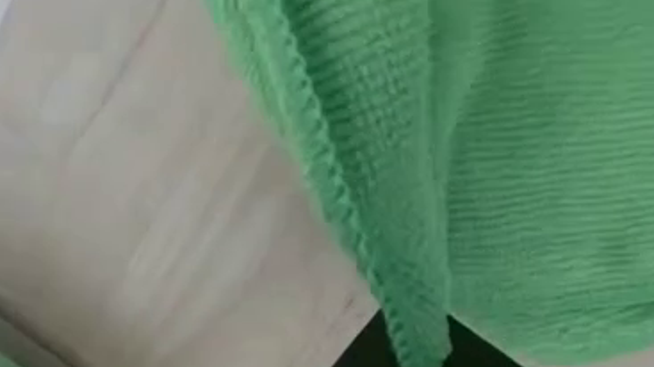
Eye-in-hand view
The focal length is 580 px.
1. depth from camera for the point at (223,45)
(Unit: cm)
12.1 centimeters
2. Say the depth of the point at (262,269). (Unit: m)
0.133 meters
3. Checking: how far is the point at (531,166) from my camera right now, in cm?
12.1 centimeters
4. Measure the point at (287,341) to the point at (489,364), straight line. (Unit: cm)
6.9 centimeters
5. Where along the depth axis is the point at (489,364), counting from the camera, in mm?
76 millimeters
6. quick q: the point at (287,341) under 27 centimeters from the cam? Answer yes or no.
yes
